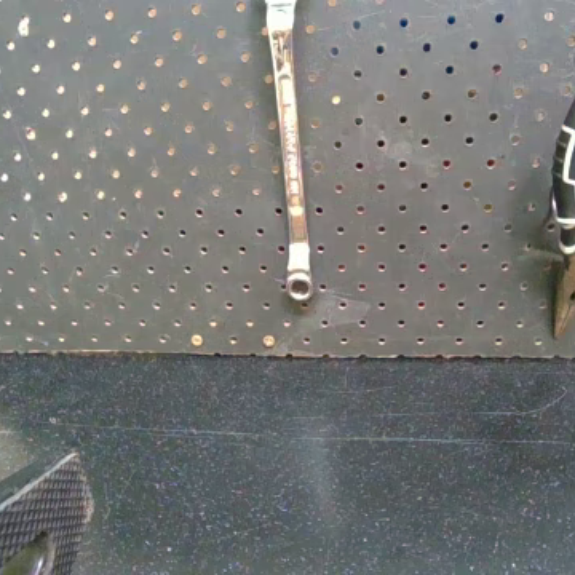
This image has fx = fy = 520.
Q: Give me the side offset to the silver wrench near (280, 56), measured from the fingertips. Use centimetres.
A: left: 4.0 cm
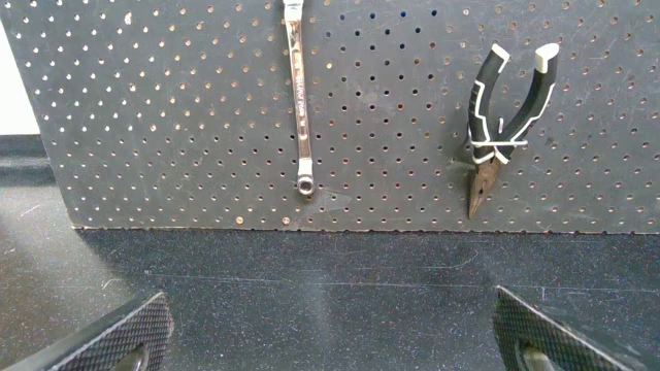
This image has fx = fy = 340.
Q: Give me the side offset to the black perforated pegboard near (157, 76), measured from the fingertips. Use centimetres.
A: left: 17.7 cm
